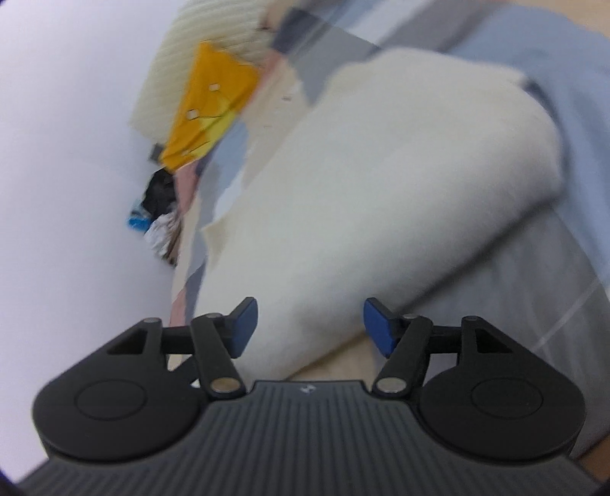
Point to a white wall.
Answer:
(69, 152)

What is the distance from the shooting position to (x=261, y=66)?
100.1 cm

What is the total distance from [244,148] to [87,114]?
123.4 cm

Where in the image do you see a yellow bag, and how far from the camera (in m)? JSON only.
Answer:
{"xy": [207, 110], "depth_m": 1.018}

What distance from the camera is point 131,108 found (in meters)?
1.17

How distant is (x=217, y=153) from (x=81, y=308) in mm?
1039

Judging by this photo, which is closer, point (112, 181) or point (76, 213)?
point (76, 213)

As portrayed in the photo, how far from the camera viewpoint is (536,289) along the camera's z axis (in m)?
0.11

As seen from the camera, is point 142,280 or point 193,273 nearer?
point 193,273

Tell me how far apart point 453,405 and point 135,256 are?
1678mm

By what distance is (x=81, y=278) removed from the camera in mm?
1085

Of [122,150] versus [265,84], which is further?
[122,150]

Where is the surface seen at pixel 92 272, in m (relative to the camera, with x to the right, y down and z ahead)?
(-1.153, 0.177, 1.146)

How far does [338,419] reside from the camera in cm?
4.8

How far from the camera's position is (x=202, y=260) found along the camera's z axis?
2.199 ft

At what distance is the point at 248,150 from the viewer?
0.69 m

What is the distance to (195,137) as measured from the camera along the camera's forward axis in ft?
3.59

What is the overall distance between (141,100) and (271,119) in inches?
37.48

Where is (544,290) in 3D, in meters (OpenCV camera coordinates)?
(0.121, 0.027, 0.108)
